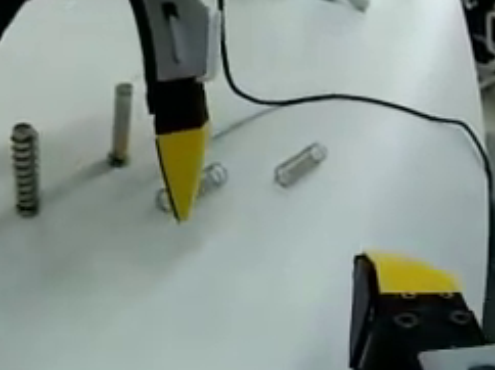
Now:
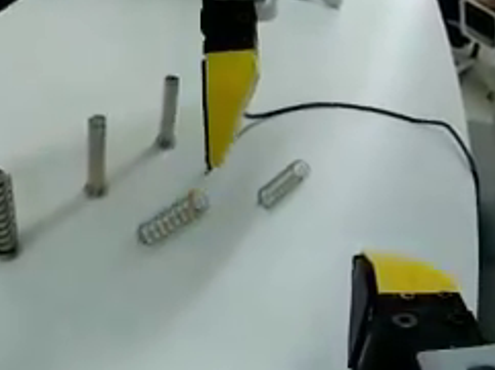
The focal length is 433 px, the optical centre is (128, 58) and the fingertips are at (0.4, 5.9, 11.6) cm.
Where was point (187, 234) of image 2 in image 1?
[204, 207]
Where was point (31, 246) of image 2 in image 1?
[53, 206]
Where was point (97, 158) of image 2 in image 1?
[121, 126]
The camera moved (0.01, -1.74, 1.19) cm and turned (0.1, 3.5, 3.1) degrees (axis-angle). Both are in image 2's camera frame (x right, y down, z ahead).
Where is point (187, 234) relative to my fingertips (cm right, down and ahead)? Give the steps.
Match in image 1: (204, 207)
Lens distortion: too large to triangulate
Depth ≈ 24.9 cm
Right of the camera ≈ 3.6 cm
Down from the camera ≈ 10.8 cm
Offset = (right, down, depth) - fingertips = (3.6, 10.8, 24.9) - (0.4, 5.9, 11.6) = (3.2, 4.9, 13.3) cm
Would closing now pinch that exact spot? no
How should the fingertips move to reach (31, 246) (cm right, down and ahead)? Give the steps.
Match in image 1: (53, 206)
Lens distortion: too large to triangulate
Depth ≈ 23.2 cm
Right of the camera ≈ -5.7 cm
Down from the camera ≈ 11.0 cm
Offset = (right, down, depth) - fingertips = (-5.7, 11.0, 23.2) - (0.4, 5.9, 11.6) = (-6.1, 5.1, 11.6) cm
Would closing now pinch that exact spot? no
